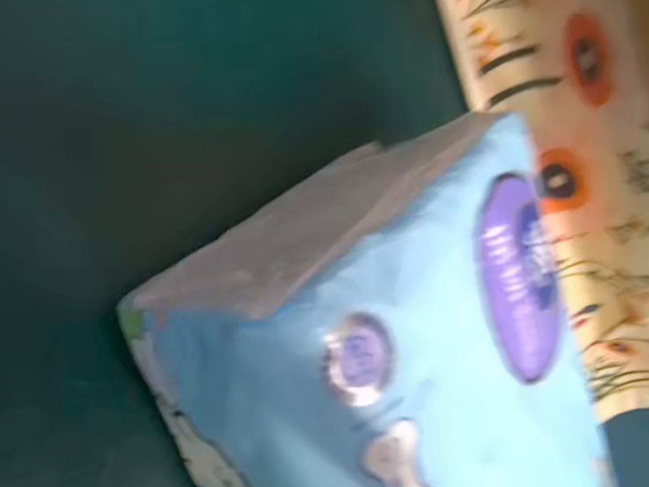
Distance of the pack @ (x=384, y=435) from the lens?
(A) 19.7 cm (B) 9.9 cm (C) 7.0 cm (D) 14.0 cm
B
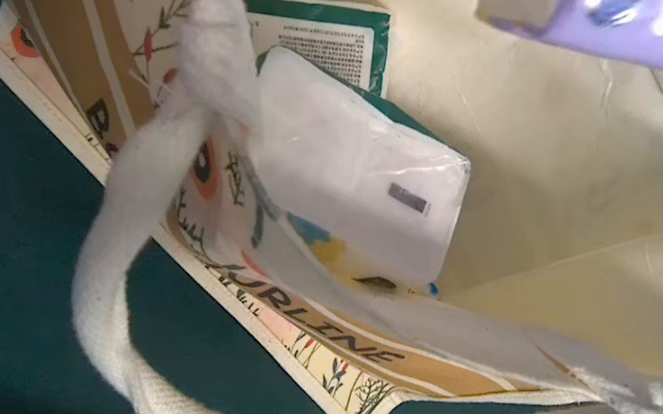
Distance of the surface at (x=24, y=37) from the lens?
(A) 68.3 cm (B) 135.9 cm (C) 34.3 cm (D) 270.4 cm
C
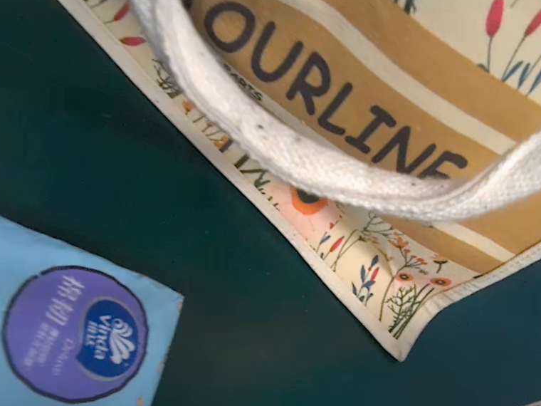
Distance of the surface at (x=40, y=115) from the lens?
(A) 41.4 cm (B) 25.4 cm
B
